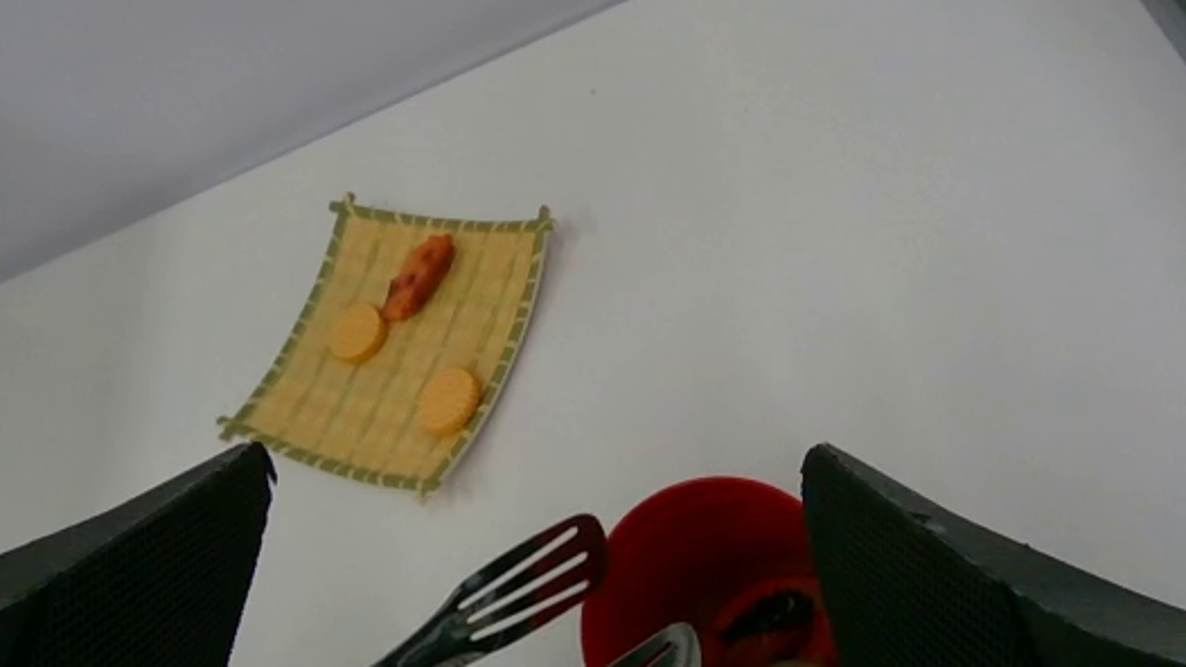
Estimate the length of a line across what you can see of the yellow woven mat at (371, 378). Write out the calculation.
Physical size ≈ 21.1 cm
Opposite edges: (337, 473), (430, 217)
Apparent size = sqrt((430 - 337)^2 + (473 - 217)^2) = 272 px
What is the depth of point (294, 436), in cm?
64.7
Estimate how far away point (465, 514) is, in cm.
56.1
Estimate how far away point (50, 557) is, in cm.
9.4
